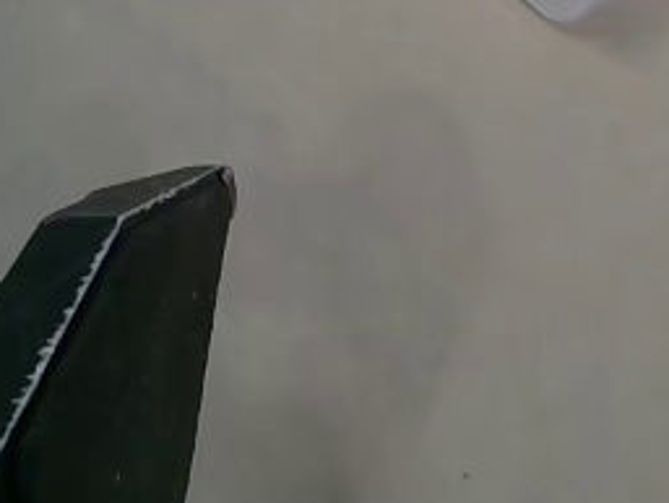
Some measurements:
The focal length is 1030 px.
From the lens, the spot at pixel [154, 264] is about 8 cm away.
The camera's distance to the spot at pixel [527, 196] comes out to 18 cm.
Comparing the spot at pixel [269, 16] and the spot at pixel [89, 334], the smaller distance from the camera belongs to the spot at pixel [89, 334].
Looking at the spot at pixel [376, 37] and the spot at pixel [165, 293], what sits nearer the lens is the spot at pixel [165, 293].
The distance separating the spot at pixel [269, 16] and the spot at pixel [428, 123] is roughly 4 cm.
